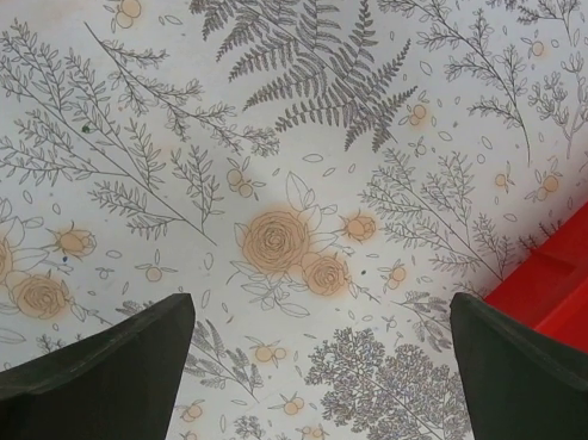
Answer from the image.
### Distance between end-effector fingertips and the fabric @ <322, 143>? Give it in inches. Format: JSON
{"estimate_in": 6.4}

